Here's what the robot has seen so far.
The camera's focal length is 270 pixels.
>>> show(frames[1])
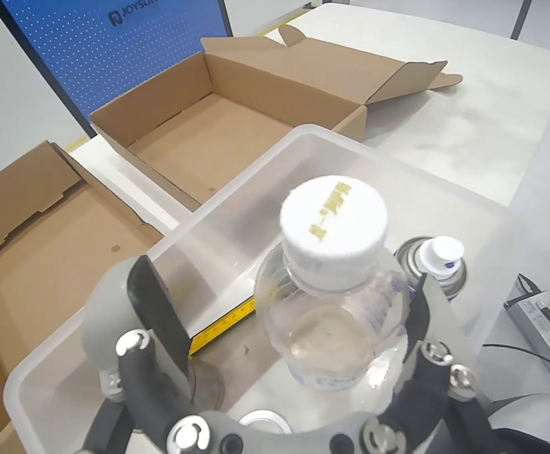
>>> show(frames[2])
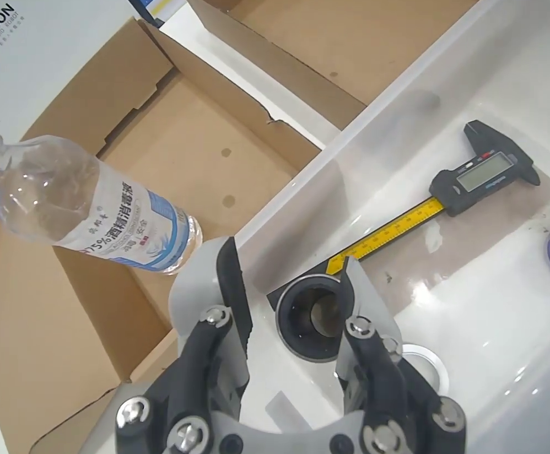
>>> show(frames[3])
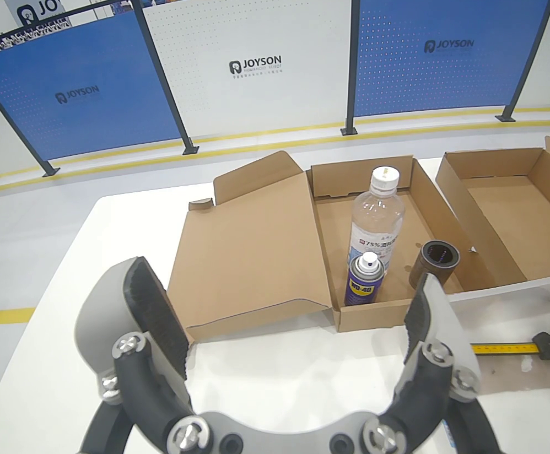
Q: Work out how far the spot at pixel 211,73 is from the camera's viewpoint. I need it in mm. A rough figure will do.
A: about 2229 mm
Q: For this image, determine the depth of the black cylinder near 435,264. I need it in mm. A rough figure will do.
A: about 337 mm
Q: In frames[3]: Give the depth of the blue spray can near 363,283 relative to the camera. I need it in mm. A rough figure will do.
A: about 314 mm
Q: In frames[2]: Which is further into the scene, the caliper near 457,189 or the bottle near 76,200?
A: the caliper
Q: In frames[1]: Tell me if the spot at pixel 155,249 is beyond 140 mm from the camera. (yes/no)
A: yes
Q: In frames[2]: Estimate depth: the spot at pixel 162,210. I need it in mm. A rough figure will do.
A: about 217 mm
